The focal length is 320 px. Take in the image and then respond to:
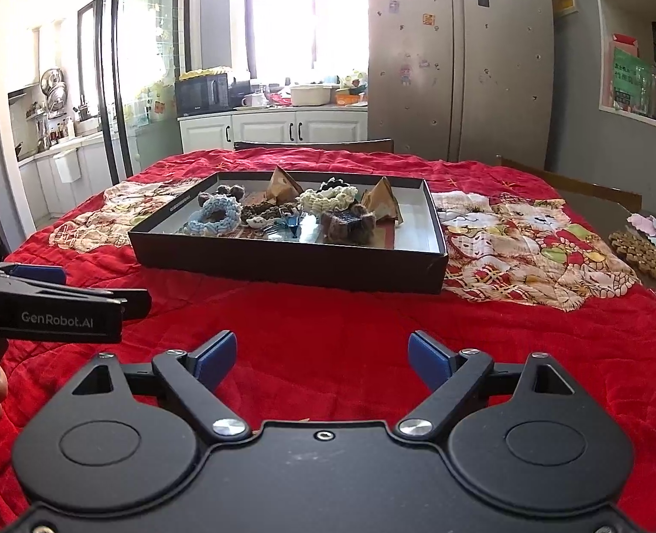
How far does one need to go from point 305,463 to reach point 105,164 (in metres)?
2.824

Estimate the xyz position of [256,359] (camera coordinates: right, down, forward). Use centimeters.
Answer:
(-4.9, 6.4, 20.9)

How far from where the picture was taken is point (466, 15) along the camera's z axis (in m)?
0.986

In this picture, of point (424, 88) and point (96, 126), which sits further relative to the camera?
point (96, 126)

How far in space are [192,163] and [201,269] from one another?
19.73 inches

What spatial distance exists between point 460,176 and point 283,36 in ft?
6.992

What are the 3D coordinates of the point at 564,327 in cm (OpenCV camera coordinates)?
(20.4, 5.4, 21.5)

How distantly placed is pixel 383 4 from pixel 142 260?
4.764 ft

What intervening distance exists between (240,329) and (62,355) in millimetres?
165

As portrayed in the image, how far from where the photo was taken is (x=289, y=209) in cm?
35.8

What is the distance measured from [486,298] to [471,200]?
0.239 metres

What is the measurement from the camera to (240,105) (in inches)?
75.83

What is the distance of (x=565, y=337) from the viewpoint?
205 millimetres

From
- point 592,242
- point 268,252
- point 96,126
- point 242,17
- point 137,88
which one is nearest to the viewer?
point 268,252

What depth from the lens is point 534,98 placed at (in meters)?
1.104

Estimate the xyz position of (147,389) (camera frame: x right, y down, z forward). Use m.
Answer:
(-0.052, 0.036, 0.076)

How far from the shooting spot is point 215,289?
0.279m

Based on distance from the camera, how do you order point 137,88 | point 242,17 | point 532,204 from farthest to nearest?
point 242,17, point 137,88, point 532,204

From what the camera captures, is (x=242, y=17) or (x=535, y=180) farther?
(x=242, y=17)

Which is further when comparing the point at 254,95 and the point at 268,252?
the point at 254,95

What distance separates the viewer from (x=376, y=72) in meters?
1.244

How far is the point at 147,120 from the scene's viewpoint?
1.796 meters

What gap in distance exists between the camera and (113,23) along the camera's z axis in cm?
113.0
